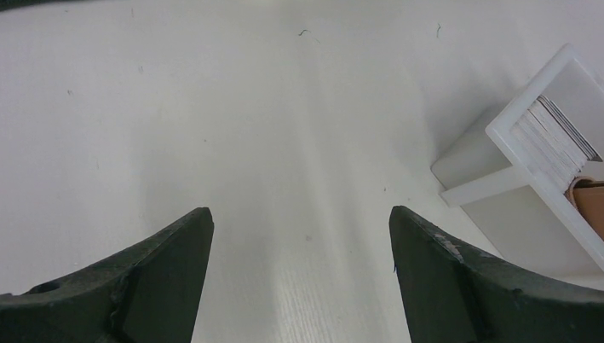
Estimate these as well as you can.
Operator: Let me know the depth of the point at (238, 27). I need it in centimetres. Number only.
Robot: 26.9
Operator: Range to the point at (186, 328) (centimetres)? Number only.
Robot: 11.5
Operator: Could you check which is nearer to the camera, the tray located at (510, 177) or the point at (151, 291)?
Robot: point at (151, 291)
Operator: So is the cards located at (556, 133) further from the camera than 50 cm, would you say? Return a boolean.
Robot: False
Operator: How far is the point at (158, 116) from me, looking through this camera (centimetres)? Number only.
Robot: 23.2
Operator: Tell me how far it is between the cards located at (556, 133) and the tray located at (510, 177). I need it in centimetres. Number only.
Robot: 5.1
